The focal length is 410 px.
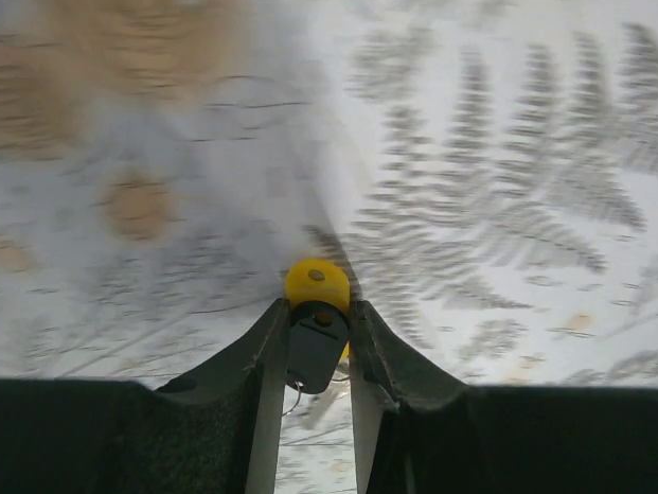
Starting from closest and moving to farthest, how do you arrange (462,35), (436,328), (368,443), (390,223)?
1. (368,443)
2. (462,35)
3. (390,223)
4. (436,328)

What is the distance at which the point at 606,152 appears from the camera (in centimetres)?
12.7

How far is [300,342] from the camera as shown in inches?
5.70

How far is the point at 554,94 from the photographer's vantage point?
4.56 inches

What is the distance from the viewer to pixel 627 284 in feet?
0.524

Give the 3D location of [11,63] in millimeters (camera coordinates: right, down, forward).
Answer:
(-76, -44, 98)

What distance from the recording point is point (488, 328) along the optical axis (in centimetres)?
16.5

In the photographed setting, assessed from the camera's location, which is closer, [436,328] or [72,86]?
[72,86]

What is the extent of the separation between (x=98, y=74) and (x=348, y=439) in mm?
181

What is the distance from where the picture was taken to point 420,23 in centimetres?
10.3

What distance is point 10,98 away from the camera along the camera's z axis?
0.103 m

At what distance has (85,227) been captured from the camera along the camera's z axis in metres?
0.124

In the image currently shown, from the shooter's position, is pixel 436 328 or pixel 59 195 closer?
pixel 59 195

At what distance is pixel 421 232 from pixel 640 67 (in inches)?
2.96

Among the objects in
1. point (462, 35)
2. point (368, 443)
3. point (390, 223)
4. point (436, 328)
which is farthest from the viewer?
point (436, 328)

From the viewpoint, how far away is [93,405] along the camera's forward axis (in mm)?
32

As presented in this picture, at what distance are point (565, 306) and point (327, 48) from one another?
13.4 cm

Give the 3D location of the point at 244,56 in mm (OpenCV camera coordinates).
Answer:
(-21, -47, 103)

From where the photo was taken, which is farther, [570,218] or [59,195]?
[570,218]

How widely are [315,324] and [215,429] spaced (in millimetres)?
93

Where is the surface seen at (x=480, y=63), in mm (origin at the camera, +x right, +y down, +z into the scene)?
(40, -49, 109)
